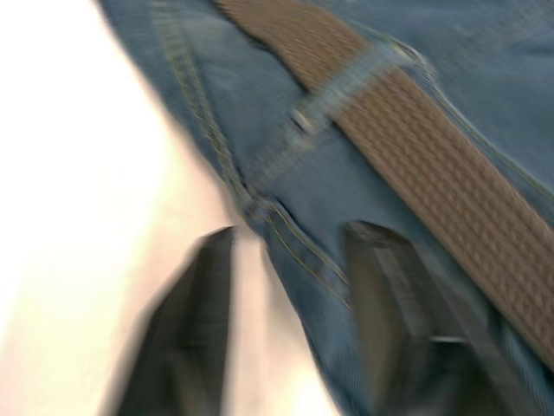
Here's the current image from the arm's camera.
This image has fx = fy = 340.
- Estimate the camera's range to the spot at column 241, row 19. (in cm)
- It's about 16.8cm away.
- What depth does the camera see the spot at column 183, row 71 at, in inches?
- Depth: 6.4in.
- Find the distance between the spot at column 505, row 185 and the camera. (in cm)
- Approximately 11.9cm.
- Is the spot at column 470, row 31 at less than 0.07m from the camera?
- No.
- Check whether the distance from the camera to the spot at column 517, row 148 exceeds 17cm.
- No.
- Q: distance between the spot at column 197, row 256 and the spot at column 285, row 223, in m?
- Roughly 0.055m.
